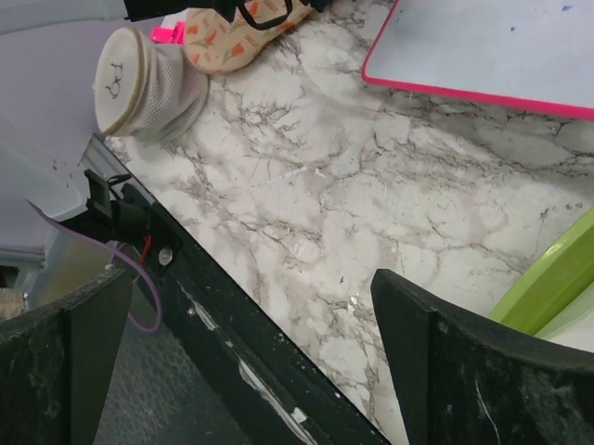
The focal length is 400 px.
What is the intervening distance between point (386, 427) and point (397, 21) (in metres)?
0.40

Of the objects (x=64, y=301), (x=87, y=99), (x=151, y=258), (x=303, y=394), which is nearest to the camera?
(x=64, y=301)

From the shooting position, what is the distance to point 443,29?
350mm

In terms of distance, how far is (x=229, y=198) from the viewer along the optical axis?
1.820 feet

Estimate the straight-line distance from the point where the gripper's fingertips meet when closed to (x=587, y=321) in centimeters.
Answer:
26.5

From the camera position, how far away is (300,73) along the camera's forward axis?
526 mm

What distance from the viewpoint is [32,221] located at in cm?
79.6

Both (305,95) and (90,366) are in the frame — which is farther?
(305,95)

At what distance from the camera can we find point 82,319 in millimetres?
104

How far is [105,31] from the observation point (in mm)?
706

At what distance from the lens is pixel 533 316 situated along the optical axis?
0.31 meters

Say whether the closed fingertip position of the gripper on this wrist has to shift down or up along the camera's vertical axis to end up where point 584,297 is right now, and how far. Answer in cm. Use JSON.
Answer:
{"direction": "down", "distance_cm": 3.5}

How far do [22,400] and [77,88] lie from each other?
2.634ft

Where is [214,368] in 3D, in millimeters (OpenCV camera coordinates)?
(-107, 189, 511)

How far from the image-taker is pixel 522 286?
0.28 metres

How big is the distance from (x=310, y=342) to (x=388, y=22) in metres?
0.35

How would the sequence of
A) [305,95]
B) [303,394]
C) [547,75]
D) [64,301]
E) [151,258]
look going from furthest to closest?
1. [151,258]
2. [305,95]
3. [303,394]
4. [547,75]
5. [64,301]

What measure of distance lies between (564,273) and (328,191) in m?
0.24

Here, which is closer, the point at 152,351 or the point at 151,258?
the point at 152,351

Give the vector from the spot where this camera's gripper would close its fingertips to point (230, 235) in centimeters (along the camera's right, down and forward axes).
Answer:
(-7.3, -0.2, 39.3)

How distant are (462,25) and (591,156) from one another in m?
0.15

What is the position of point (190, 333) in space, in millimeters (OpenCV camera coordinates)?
(-148, 154, 546)

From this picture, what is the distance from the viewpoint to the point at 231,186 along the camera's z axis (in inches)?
21.93

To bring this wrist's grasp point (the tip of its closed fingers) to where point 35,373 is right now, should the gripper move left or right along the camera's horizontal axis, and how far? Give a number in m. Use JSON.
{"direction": "left", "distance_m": 0.039}

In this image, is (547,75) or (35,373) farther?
(547,75)

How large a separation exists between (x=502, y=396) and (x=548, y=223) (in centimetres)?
32.8

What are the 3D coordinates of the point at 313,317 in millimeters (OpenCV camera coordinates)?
(17, 106, 451)
